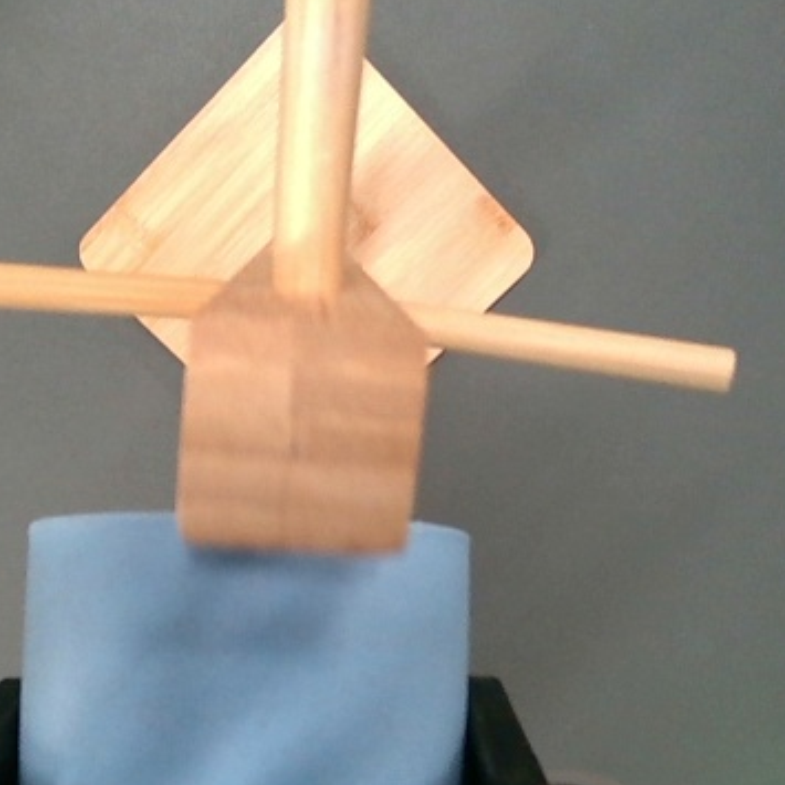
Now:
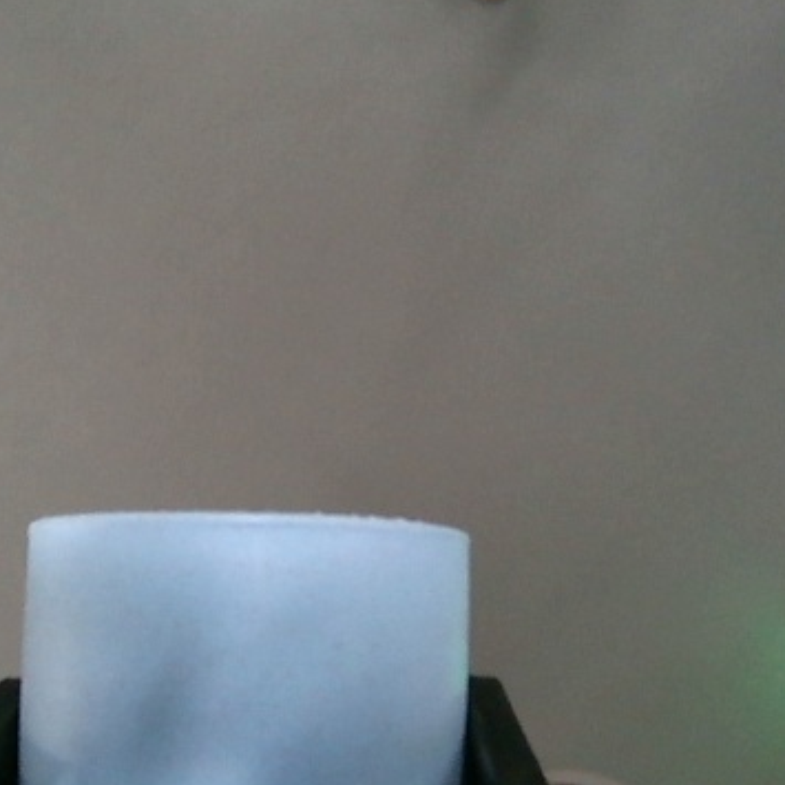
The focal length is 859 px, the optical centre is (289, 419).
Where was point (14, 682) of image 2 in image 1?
on the gripper
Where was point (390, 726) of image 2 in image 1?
moved
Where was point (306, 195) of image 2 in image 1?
hidden
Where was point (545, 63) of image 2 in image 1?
hidden
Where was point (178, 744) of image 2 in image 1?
moved
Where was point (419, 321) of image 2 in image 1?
hidden
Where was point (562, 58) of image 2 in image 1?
hidden
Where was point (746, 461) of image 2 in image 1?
out of view
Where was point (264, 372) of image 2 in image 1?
out of view
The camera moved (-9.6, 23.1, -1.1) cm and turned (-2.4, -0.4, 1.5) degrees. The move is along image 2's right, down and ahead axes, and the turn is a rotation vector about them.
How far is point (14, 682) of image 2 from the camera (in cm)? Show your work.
In image 1: it moves with the camera, so can't triangulate
Depth ≈ 15.4 cm
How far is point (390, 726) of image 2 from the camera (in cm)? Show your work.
In image 1: it moved, so can't triangulate
Depth ≈ 10.9 cm
